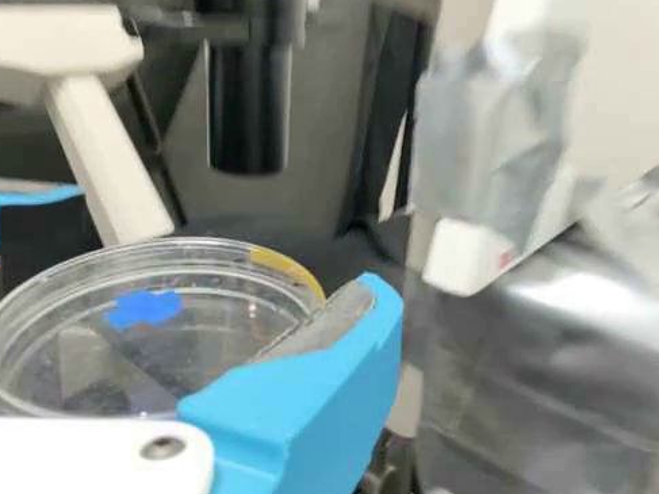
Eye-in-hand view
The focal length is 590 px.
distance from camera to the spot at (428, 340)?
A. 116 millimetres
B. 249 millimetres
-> B. 249 millimetres
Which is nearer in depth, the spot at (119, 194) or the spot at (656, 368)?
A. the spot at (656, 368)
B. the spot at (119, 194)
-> A. the spot at (656, 368)
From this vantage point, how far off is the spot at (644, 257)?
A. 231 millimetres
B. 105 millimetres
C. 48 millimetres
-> A. 231 millimetres
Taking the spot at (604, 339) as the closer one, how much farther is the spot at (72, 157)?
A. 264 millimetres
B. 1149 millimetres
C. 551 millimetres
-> A. 264 millimetres
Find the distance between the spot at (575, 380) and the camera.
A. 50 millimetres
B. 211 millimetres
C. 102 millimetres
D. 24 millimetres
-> B. 211 millimetres
